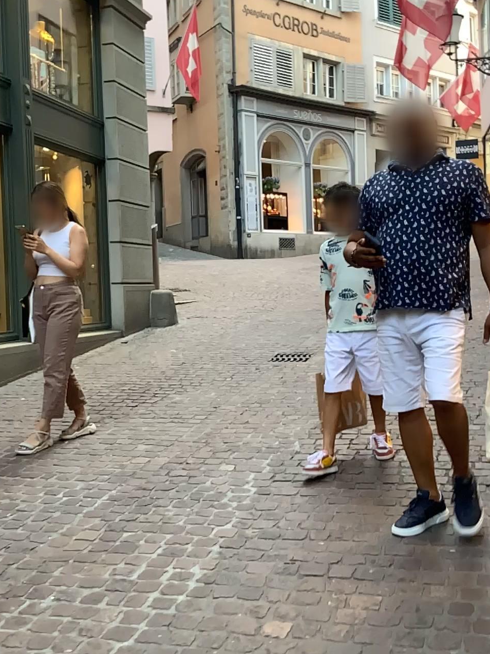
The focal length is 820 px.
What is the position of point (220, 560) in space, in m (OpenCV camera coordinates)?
(-0.09, 0.88, 3.14)

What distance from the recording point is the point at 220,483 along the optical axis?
13.4 feet

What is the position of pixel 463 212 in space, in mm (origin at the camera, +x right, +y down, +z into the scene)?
(852, -444, 3192)

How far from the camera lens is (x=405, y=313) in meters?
3.23

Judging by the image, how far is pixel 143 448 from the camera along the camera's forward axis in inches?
189

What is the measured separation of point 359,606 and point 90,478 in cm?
195

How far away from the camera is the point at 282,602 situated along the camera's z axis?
276 cm

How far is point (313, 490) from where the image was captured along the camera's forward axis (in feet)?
12.7

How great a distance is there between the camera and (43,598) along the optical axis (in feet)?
9.50

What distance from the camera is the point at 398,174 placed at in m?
3.34

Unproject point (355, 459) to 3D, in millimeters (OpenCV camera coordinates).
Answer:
(564, 675, 4215)

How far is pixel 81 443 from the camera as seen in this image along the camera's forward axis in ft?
16.2

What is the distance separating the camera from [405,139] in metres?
3.31
